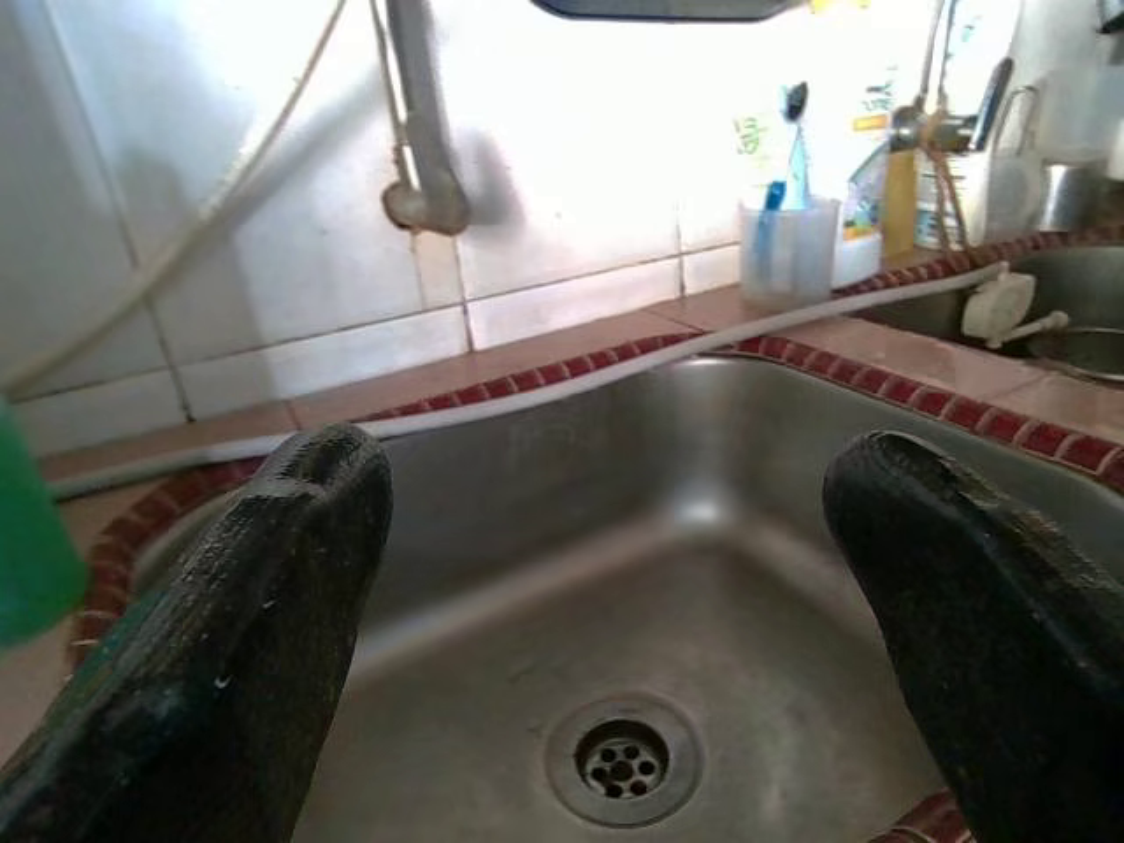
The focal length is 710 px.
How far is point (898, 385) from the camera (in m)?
0.409
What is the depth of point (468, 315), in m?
0.507
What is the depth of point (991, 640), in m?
0.070
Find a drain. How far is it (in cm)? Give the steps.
Pixel: (622, 756)
Opposite edges: (553, 786), (694, 739)
Apparent size = √((694 - 553)² + (786 - 739)²) = 149 px
True size ≈ 8.1 cm
Distance from the camera = focal length · true size / apparent size = 710 · 8.1 / 149 = 38.6 cm
